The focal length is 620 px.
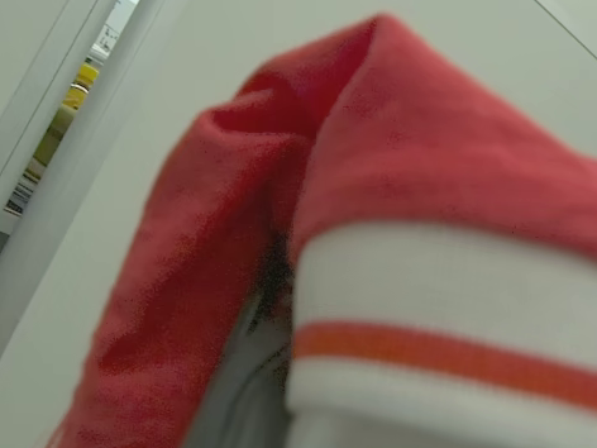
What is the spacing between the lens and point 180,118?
0.53 metres

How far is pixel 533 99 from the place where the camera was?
746 mm

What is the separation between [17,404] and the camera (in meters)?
0.49

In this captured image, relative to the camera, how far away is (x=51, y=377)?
501 mm

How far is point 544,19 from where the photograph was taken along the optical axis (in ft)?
2.43

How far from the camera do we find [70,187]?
493 mm

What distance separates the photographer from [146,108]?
20.32 inches

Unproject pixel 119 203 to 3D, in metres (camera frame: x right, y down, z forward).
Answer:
(-0.147, -0.017, 0.514)

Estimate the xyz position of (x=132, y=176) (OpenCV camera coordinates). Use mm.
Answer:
(-137, -39, 517)

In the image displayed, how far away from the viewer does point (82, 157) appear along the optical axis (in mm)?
494

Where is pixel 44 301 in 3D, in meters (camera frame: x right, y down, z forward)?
(-0.198, 0.061, 0.493)

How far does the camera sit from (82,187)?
0.50 meters
